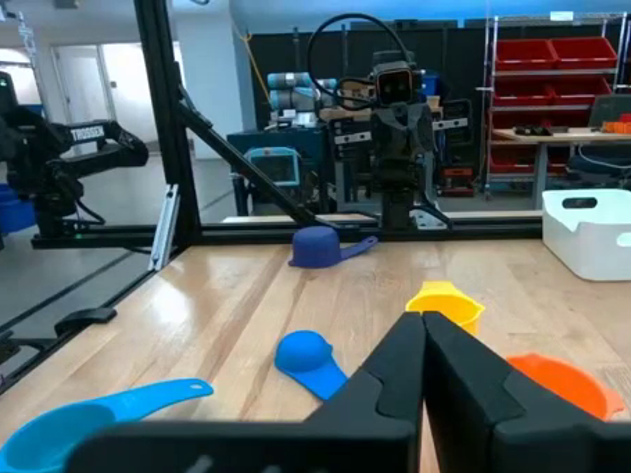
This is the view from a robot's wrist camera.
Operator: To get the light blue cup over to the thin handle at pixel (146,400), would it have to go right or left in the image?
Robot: right
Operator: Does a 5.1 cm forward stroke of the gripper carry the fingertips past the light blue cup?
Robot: no
